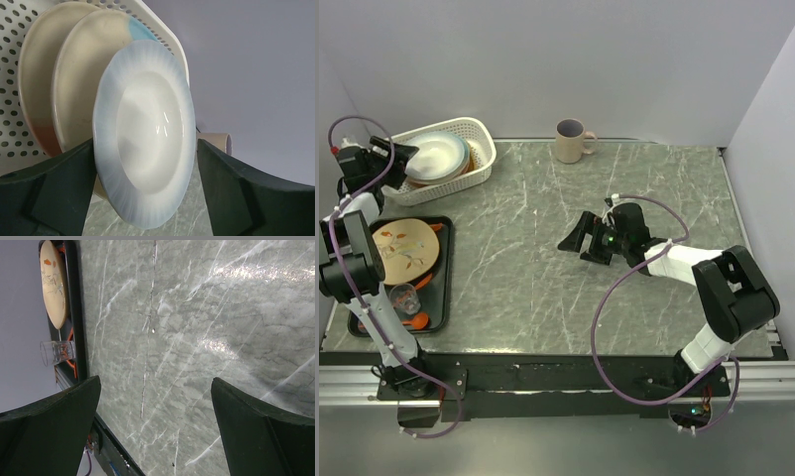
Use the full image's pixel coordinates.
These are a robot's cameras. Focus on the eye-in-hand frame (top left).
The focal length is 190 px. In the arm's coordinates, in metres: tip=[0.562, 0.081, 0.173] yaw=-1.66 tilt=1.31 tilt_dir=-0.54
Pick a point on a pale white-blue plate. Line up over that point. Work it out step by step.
Pale white-blue plate: pixel (145, 137)
Going straight down, the gripper lands at: (106, 143)
Gap right in the picture ≈ 0.053 m
Gap up in the picture ≈ 0.009 m
Picture right, in the arm's axes = (cos(yaw), sin(yaw)) = (cos(-1.66), sin(-1.66)) = (-0.089, -0.996)
Picture up, in the arm's axes = (-sin(yaw), cos(yaw)) = (0.996, -0.089)
Move = gap right × picture right + gap up × picture up = 0.053 × (-0.089, -0.996) + 0.009 × (0.996, -0.089) = (0.004, -0.054) m
Target = tip + move = (0.562, 0.081) + (0.004, -0.054) = (0.566, 0.027) m
Length of the move = √(0.004² + (-0.054)²) = 0.054 m
Lined up already (within 0.02 m)? 0.054 ≥ 0.02, so no
